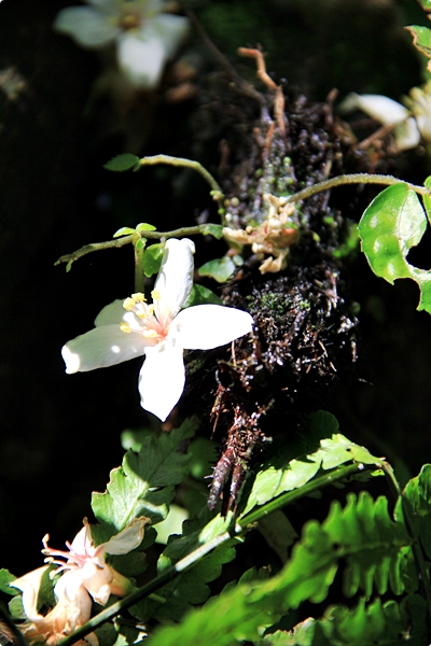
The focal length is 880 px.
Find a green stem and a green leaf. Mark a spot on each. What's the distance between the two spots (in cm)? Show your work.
Green stem: at (214, 544), depth ≈ 21.4 cm
Green leaf: at (307, 463), depth ≈ 21.8 cm
Difference across the image ≈ 3.0 cm
Depth difference = 21.8 − 21.4 = 0.4 cm
Distance = √(difference across the image² + depth difference²) = √(3.0² + 0.4²) = 3.0 cm
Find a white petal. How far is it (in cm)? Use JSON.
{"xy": [101, 349], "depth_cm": 22.8}
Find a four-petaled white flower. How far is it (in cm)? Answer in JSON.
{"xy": [158, 332], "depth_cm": 23.1}
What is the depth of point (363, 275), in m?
0.268
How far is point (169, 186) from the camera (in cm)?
29.0
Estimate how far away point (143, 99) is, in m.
0.297
